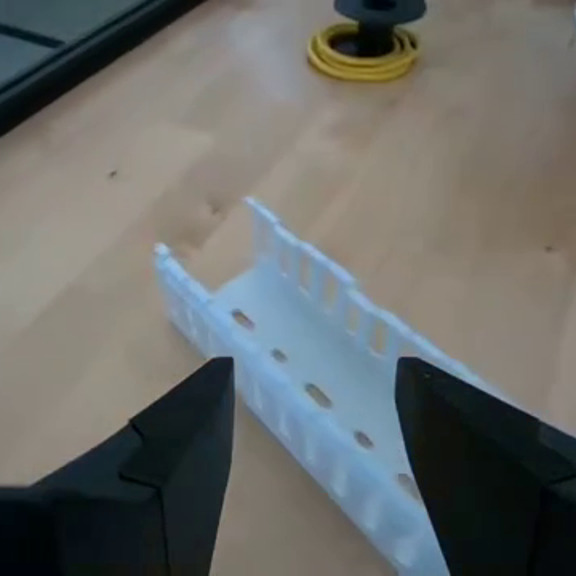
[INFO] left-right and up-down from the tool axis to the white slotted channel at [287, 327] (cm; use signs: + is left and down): (0.5, 4.0)
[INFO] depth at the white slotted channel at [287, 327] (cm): 23.6
